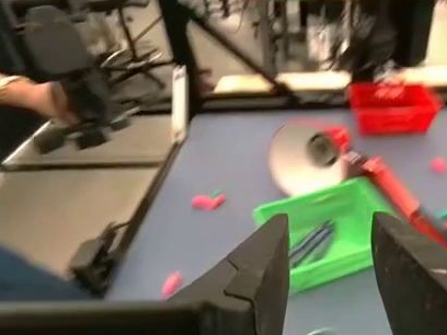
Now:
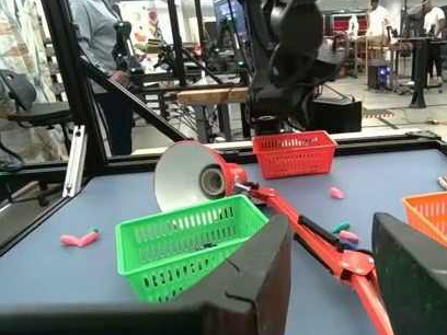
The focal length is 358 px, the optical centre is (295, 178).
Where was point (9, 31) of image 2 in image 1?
out of view
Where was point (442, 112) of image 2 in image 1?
out of view
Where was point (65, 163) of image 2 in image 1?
[164, 99]
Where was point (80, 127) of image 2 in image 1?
[181, 67]
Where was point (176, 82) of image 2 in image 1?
out of view
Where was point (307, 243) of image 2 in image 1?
hidden
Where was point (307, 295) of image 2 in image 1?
hidden
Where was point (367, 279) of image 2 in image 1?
out of view
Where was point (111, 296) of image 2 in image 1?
hidden
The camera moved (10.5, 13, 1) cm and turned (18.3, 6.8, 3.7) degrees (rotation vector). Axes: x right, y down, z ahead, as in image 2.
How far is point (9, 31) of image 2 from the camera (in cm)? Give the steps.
In image 1: out of view, so can't triangulate
Estimated depth ~ 292.8 cm
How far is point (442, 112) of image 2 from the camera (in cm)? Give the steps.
In image 1: out of view, so can't triangulate
Estimated depth ~ 428.8 cm
